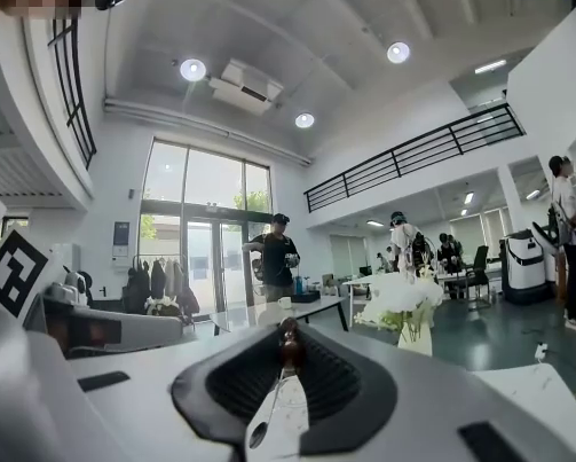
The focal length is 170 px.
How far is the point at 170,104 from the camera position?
3413 millimetres

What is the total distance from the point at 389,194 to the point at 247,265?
3.912 metres

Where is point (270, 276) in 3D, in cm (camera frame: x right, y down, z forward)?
(-20.3, 54.1, 198.9)

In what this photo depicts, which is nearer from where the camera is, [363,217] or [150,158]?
[150,158]

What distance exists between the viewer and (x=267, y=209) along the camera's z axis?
5.319m

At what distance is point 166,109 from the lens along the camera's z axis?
10.346 ft

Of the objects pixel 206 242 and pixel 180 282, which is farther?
pixel 206 242

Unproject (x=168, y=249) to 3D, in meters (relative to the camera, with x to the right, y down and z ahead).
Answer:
(-2.518, 0.358, 3.220)

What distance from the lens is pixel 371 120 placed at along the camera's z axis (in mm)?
4116

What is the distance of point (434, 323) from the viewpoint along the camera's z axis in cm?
178.4

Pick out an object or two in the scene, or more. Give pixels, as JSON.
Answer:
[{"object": "spoon", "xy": [259, 436]}]

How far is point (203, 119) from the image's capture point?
12.225 ft

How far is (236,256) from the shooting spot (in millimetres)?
4284

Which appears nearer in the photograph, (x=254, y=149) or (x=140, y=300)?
(x=140, y=300)

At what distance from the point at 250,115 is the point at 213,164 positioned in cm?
208.6

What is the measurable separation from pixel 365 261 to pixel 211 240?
658.3cm

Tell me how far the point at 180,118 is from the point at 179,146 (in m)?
0.705

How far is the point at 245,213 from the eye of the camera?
15.407ft
